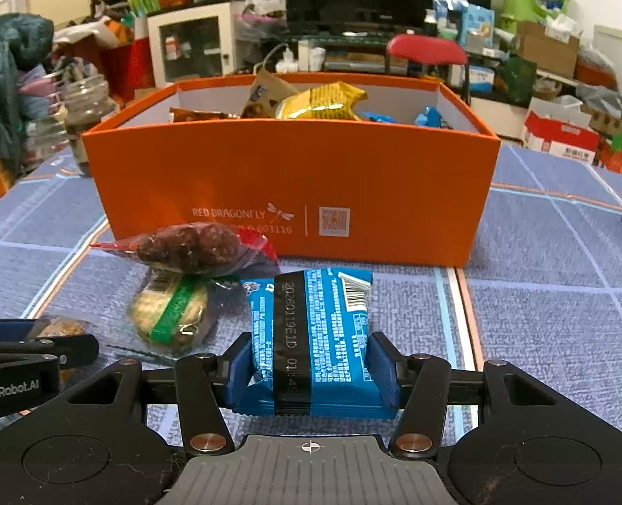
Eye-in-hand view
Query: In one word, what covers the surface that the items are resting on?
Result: Tablecloth
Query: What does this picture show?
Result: A black gripper is closed around a small packaged item on a cloth-covered table, with more wrapped snacks and an open box nearby in a cluttered room.
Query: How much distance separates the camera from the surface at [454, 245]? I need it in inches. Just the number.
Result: 9.0
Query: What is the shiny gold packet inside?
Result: It is inside the orange box.
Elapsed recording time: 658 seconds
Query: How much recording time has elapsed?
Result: The elapsed recording time is 658 seconds.
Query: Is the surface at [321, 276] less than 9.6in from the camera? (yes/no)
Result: yes
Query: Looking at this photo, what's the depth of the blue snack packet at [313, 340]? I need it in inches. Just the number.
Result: 5.1
